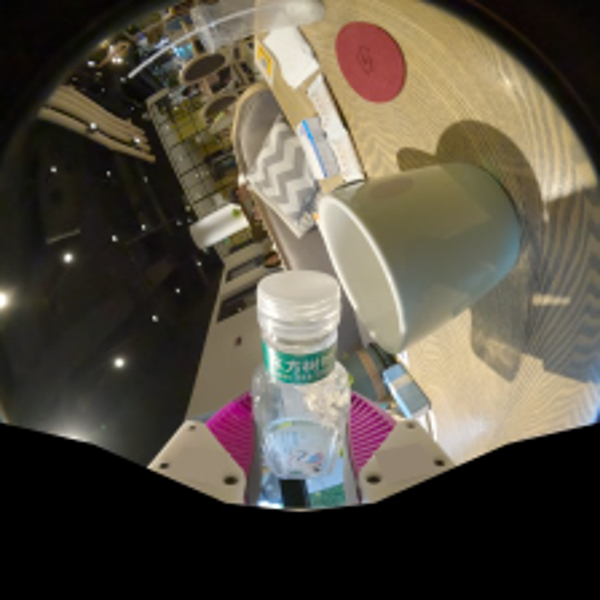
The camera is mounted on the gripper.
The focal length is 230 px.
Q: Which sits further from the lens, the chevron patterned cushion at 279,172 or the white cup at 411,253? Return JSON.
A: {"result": "chevron patterned cushion"}
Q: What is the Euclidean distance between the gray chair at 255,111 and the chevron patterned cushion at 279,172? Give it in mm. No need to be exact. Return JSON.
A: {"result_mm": 333}
